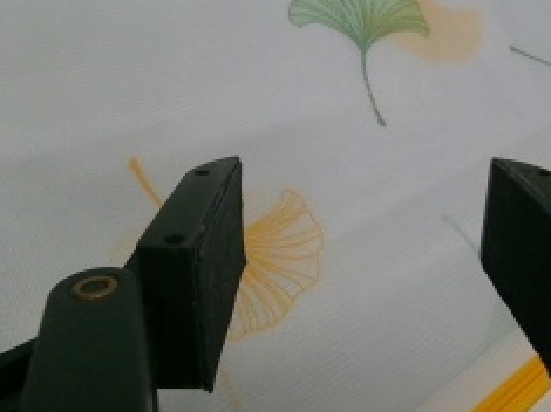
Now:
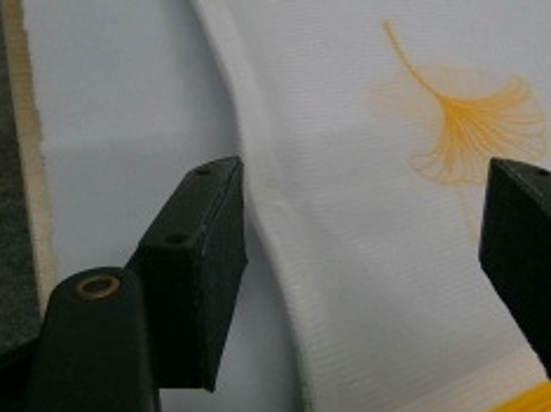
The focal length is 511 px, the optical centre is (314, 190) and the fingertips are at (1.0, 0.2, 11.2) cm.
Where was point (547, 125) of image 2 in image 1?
[324, 239]
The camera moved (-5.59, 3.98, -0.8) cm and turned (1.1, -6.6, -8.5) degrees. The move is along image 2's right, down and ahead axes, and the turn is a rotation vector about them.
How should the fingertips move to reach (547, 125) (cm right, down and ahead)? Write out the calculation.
Same point in image 1: (324, 239)
Lens distortion: small
With the camera's turn undone = (324, 239) rotated by (-1.1, 6.6, 8.5) degrees = (375, 255)
Disparity in x = 375 - 547 = -172 px
Pixels from centre = 375 - 314 = 61 px
Depth = (focal length × move right - pixels from centre × move ahead) / disparity = (511 × (-5.59) - 61 × (-0.8)) / (-172) = (-2856.49 - (-48.8)) / (-172) = -2807.69 / (-172) = 16.3 cm
Right of the camera = (x - centre x) × depth / focal length = (547 - 314) × 16.3 / 511 = 7.4 cm
Down from the camera = (y - centre y) × depth / focal length = (125 - 190) × 16.3 / 511 = -2.1 cm
Offset = (right, down, depth) - fingertips = (7.4, -2.1, 16.3) - (1.0, 0.2, 11.2) = (6.4, -2.3, 5.1) cm
If I closed now, would that point be between the fingertips? no
